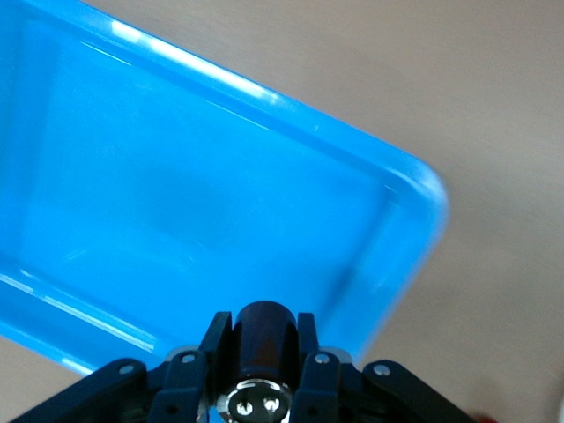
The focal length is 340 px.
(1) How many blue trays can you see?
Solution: One
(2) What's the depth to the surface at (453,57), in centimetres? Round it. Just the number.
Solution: 21
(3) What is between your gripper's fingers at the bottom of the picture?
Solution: A dark brown cylinder with a silvery end
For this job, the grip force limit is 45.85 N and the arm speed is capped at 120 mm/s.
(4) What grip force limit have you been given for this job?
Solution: The grip force limit is 45.85 N.
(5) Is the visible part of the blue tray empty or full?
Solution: The visible part of the blue tray is empty.
